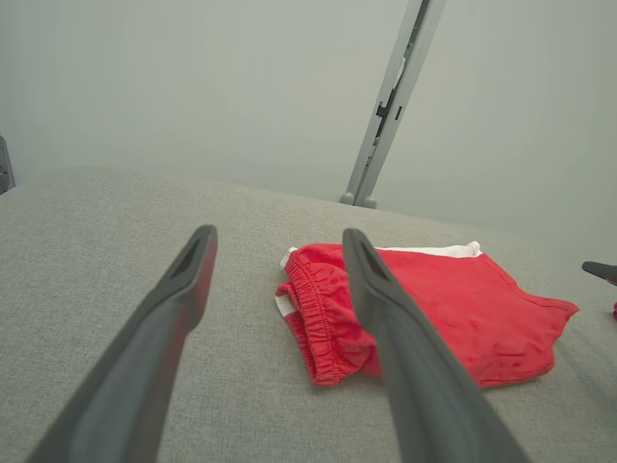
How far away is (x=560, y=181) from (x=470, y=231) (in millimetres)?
606

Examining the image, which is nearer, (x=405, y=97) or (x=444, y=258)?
(x=444, y=258)

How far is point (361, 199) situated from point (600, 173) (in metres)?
0.684

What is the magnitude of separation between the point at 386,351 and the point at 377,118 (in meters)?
0.839

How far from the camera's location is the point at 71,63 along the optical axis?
26.16 inches

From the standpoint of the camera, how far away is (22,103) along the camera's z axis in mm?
687

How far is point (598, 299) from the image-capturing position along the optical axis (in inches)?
18.63

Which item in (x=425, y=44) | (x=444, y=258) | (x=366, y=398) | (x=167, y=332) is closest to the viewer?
(x=167, y=332)

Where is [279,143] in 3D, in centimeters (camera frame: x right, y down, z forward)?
(-7.8, -23.6, 83.4)

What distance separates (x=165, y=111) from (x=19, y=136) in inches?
16.29

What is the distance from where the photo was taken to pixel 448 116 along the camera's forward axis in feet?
2.767

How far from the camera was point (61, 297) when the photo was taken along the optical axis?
23.9cm

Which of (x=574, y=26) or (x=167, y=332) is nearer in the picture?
(x=167, y=332)

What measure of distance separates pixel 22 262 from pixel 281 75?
0.669m

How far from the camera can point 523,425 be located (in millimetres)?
267

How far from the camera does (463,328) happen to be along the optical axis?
0.955 ft

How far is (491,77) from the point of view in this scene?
0.802 meters

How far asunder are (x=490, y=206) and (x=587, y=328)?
2.157ft

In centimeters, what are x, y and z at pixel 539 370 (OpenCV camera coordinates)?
(19.8, 12.0, 28.9)

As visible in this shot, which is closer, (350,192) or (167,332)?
(167,332)

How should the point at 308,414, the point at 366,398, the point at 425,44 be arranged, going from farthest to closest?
1. the point at 425,44
2. the point at 366,398
3. the point at 308,414

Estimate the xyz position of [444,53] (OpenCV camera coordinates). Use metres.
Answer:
(0.323, -0.424, 0.766)

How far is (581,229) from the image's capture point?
105.8cm
